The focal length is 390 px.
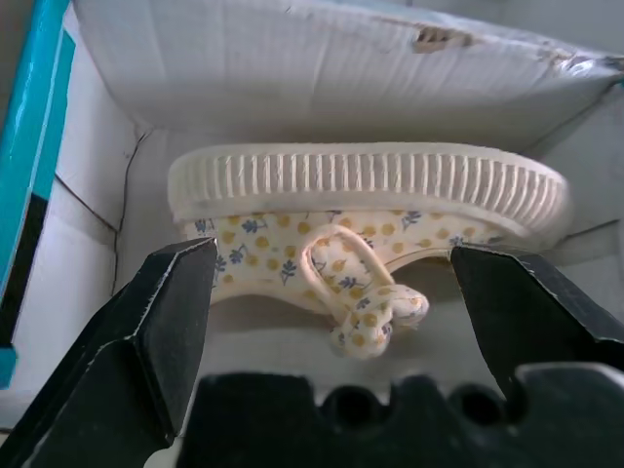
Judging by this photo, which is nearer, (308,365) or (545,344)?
(545,344)

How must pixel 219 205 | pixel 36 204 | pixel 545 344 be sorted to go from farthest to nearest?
1. pixel 219 205
2. pixel 36 204
3. pixel 545 344

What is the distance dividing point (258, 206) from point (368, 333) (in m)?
0.066

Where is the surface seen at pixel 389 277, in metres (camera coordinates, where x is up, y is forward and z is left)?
(-0.018, 0.160, -0.034)

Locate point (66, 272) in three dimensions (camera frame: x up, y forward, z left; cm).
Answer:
(-1.4, 13.3, 8.4)

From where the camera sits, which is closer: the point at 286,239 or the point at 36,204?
the point at 36,204

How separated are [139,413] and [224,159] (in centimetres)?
10.1

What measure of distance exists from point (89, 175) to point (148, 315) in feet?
0.382

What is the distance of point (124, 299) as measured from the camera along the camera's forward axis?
6.5cm

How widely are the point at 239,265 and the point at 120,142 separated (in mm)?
86

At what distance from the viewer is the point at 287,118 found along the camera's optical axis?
7.30 inches

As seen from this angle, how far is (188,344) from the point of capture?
0.077m

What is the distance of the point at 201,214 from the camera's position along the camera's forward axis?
0.155m

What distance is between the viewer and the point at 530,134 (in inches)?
7.43

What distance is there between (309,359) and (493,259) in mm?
103

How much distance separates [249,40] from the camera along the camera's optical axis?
14.8 centimetres

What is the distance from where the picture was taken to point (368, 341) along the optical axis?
0.149 m

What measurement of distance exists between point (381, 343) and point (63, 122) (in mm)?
135

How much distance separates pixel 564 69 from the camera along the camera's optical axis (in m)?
0.155

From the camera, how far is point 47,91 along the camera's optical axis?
0.116 metres

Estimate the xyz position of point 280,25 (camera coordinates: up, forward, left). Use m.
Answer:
(0.078, 0.143, 0.010)

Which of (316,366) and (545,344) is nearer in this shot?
(545,344)

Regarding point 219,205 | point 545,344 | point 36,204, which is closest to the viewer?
point 545,344
